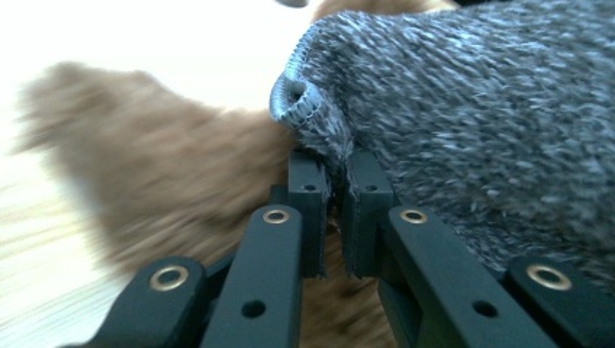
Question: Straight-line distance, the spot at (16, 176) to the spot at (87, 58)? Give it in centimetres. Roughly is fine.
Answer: About 12 cm

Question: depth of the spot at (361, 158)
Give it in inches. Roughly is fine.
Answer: About 4 in

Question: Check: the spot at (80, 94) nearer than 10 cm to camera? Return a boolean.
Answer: False

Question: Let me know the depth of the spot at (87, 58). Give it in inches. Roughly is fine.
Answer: About 10 in

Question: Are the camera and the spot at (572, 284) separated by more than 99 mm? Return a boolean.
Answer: False

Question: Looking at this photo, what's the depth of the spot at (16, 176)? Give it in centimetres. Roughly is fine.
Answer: About 19 cm

